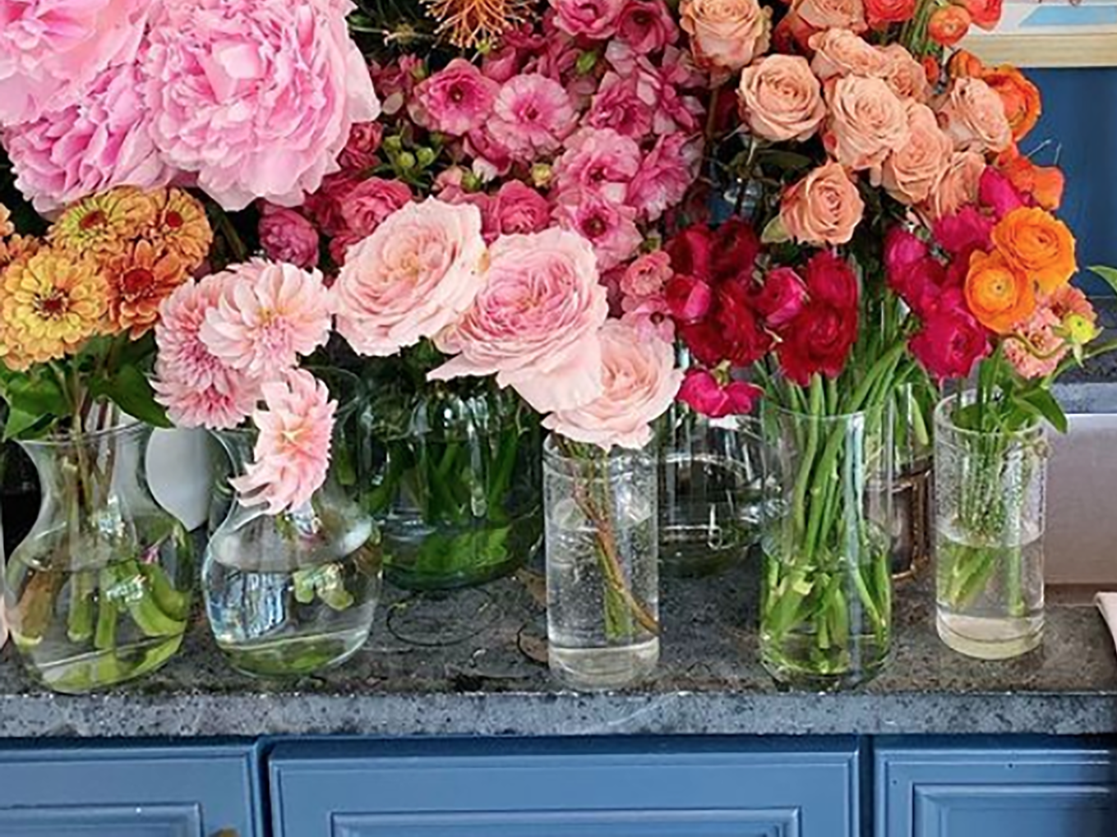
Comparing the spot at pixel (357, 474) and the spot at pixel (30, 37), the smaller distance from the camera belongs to the spot at pixel (30, 37).
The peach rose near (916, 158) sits 214 centimetres from the camera.
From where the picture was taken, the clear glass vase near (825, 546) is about 225 centimetres away.
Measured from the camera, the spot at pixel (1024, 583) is 228 centimetres away.
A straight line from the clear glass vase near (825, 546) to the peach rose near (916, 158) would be 32 centimetres long.
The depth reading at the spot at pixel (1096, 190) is 315 centimetres.
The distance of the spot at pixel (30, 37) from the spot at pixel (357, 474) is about 48 centimetres.
